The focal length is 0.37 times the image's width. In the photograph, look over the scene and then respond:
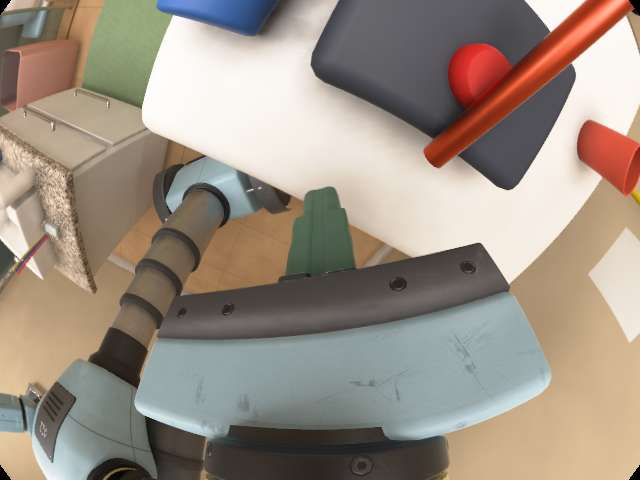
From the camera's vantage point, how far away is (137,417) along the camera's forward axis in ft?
0.78

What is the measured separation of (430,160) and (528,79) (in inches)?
2.94

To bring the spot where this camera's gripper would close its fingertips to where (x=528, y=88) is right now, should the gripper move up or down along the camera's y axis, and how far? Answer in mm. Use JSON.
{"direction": "up", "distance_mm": 42}

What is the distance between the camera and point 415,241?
25.8 cm

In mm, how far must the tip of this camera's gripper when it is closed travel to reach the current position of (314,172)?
68

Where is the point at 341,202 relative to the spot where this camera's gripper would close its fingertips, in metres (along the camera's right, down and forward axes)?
(0.019, -0.012, 0.077)

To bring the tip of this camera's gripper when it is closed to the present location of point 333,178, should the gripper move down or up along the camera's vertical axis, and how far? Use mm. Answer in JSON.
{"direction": "up", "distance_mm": 32}

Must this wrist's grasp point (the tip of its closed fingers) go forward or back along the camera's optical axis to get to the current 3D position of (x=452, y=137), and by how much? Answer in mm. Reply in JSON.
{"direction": "back", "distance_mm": 47}

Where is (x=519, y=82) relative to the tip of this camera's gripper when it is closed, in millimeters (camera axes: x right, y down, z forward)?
(85, -44, -91)

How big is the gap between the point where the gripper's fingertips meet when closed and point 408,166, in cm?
10.5

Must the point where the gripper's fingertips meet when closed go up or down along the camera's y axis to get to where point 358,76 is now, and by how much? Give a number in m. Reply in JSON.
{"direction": "up", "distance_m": 0.060}

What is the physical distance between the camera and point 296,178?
0.695 ft

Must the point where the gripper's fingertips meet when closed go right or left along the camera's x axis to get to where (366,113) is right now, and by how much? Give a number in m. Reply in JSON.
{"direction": "right", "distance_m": 0.036}

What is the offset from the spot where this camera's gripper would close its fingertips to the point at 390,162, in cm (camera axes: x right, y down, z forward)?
(6.2, -4.6, 5.0)

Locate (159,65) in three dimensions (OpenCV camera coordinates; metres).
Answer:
(-0.144, -0.157, 0.135)

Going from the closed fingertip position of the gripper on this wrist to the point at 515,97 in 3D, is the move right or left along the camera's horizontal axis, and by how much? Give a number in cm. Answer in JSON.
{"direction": "right", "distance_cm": 8.6}

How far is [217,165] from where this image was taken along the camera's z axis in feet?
2.53

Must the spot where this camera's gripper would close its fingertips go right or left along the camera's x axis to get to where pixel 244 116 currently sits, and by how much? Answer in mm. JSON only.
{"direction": "left", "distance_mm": 66}

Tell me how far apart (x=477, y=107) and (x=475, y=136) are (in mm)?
16
